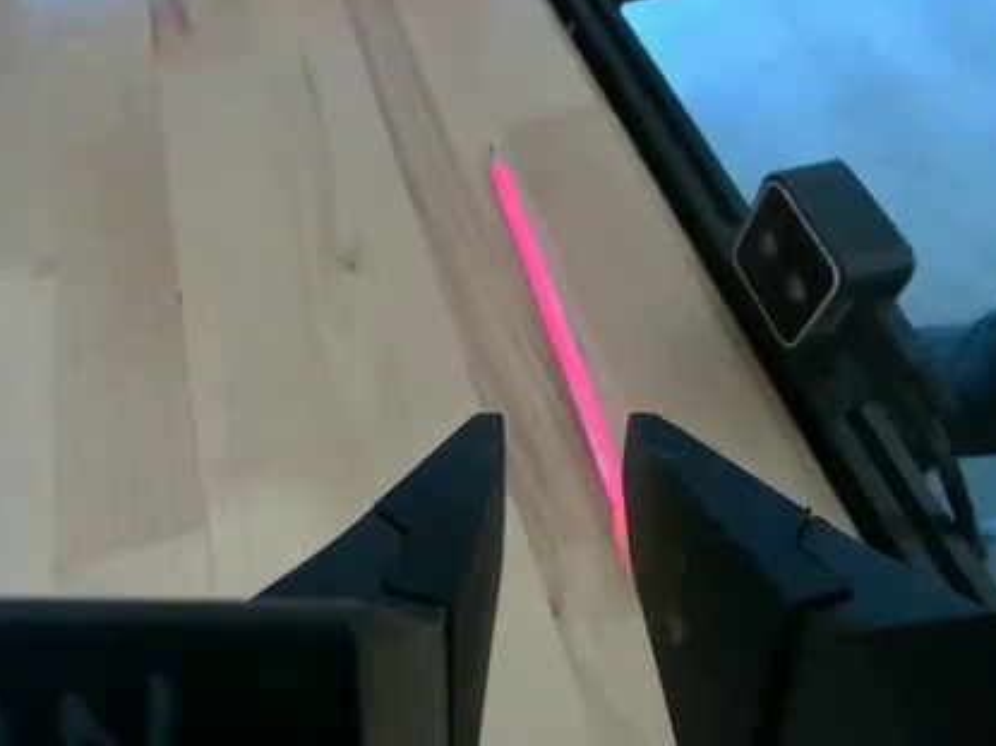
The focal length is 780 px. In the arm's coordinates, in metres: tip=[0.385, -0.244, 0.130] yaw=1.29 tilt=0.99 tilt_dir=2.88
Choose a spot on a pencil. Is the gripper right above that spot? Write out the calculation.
Pencil: pixel (555, 334)
Spot straight below the gripper: (545, 678)
Gap right in the image ≈ 0.007 m
Gap up in the image ≈ 0.110 m
Image right, in the arm's axes = (cos(yaw), sin(yaw)) = (cos(1.29), sin(1.29)) = (0.277, 0.961)
Image up, in the arm's axes = (-sin(yaw), cos(yaw)) = (-0.961, 0.277)
Move = gap right · image right + gap up · image up = 0.007 · (0.277, 0.961) + 0.110 · (-0.961, 0.277) = (-0.104, 0.037) m
New position = tip + move = (0.385, -0.244) + (-0.104, 0.037) = (0.281, -0.207) m
Length of the move = √((-0.104)² + 0.037²) = 0.110 m
Lined up (within 0.02 m)? 0.110 ≥ 0.02, so no
